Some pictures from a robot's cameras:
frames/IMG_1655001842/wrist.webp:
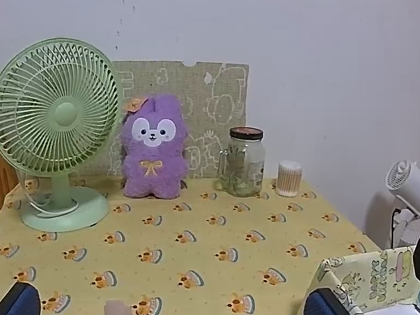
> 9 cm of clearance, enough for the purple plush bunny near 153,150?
no
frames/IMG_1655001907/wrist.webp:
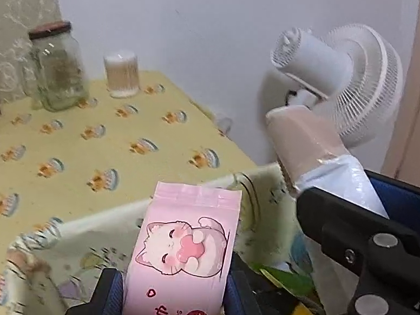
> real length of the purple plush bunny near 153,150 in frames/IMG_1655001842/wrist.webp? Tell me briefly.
About 22.1 cm.
